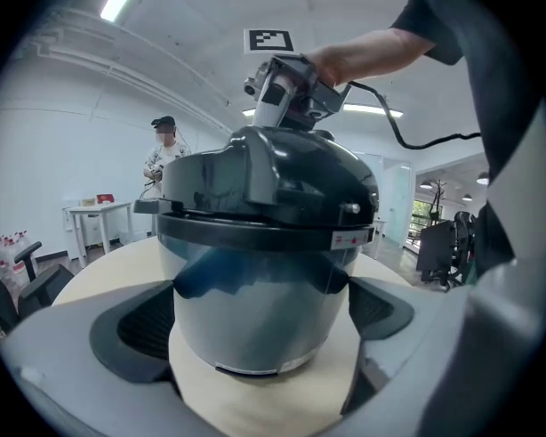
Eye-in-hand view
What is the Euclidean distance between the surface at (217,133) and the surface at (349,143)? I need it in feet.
13.2 feet
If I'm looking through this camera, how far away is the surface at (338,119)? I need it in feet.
10.4 feet
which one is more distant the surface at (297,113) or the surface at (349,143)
the surface at (349,143)
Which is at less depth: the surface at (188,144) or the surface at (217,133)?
the surface at (188,144)
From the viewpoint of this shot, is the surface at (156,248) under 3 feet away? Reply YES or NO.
YES
